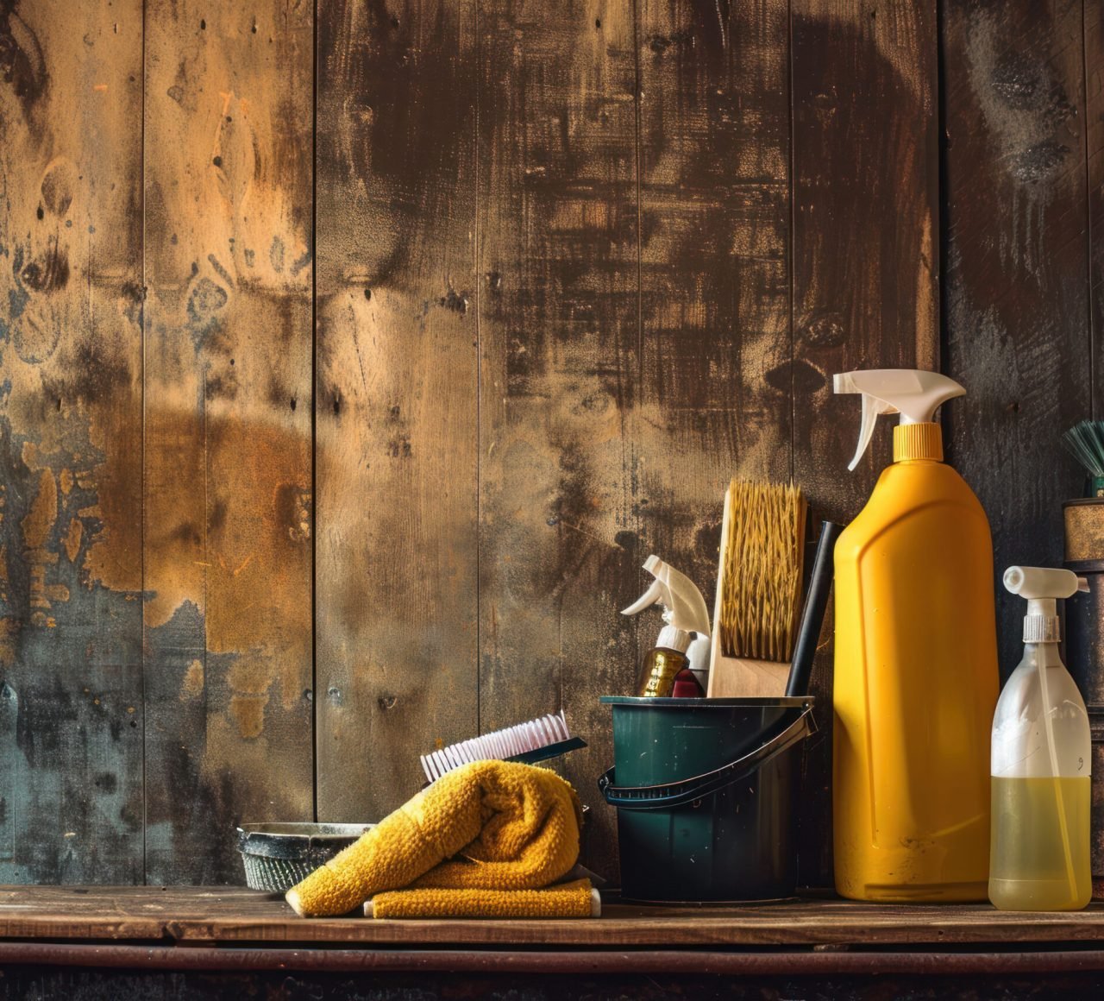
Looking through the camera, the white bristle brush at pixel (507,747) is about 1.22 meters away.
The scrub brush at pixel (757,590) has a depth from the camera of 1.26 meters.
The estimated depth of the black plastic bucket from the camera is 1.15 meters.
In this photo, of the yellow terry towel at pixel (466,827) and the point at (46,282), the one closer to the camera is the yellow terry towel at pixel (466,827).
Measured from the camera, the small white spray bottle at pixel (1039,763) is 1.14 meters away.
